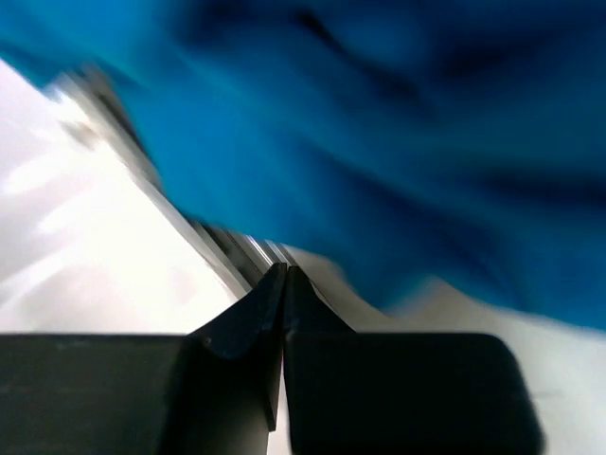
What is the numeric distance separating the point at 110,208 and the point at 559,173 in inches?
6.85

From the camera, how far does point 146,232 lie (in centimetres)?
16.7

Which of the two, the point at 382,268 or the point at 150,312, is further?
the point at 150,312

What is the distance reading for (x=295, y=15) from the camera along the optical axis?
0.088 meters

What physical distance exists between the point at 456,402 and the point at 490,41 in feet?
0.230

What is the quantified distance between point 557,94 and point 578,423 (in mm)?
89

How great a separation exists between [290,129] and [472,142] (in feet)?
0.156

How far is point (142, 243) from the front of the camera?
174mm

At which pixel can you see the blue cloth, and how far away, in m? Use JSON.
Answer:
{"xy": [378, 123], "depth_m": 0.090}

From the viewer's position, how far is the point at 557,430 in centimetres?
10.5

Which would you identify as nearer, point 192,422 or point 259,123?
point 192,422

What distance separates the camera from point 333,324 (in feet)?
0.284

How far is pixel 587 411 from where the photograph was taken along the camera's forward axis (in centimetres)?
9.8

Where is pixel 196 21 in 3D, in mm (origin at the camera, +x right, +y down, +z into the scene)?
(-29, -58, 101)

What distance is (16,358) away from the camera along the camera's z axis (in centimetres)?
3.3

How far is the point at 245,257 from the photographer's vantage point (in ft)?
0.469

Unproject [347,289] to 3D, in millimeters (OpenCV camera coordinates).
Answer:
(15, 19, 124)

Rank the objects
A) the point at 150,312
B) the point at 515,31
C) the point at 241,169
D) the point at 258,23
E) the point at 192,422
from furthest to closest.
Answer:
the point at 150,312, the point at 241,169, the point at 258,23, the point at 515,31, the point at 192,422
